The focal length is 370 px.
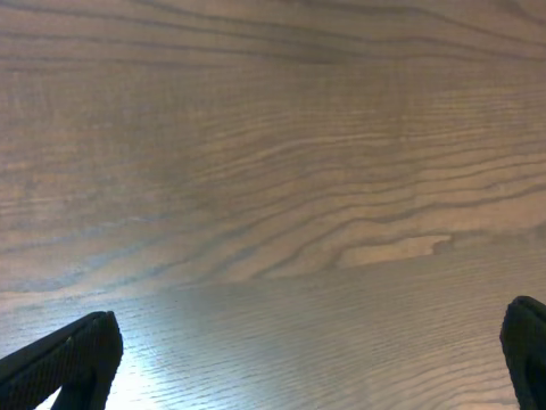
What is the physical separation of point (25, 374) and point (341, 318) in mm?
315

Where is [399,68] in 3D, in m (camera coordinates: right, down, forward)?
(0.126, -0.134, 0.356)

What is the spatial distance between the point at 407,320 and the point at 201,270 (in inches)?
8.18

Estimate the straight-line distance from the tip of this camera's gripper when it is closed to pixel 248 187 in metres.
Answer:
0.248

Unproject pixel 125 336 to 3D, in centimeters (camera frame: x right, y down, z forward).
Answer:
(-12.5, 11.2, 32.2)

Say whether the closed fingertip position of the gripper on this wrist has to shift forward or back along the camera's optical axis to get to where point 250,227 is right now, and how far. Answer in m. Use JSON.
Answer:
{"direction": "forward", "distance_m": 0.242}

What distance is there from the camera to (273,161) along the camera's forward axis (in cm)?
33.9

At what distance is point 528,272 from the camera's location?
1.255 ft

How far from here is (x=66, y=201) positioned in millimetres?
314

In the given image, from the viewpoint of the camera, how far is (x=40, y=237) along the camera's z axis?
31.2 centimetres

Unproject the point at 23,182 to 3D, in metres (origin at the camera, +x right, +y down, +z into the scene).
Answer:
(-0.201, -0.018, 0.310)

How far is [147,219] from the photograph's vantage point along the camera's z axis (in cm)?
32.4

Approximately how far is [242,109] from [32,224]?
0.650ft

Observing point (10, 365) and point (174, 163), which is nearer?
point (10, 365)

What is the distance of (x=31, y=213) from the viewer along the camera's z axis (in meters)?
0.311

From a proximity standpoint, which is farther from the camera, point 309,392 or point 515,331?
point 309,392

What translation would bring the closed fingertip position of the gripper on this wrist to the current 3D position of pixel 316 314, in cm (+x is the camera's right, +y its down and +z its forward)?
(3.6, 6.9, 25.2)

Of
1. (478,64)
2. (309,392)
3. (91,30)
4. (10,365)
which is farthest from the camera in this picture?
(478,64)

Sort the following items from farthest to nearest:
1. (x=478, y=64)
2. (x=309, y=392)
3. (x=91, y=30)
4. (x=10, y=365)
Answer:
(x=478, y=64)
(x=309, y=392)
(x=91, y=30)
(x=10, y=365)

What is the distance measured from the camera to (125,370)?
0.323 metres

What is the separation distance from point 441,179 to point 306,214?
14.6 cm

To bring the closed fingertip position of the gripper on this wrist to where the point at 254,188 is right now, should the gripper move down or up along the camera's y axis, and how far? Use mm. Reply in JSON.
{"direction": "up", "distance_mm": 49}

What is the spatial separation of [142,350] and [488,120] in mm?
404

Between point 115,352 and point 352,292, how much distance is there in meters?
0.284

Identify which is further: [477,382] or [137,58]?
[477,382]

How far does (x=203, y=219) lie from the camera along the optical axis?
0.330 meters

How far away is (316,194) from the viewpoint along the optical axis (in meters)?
0.345
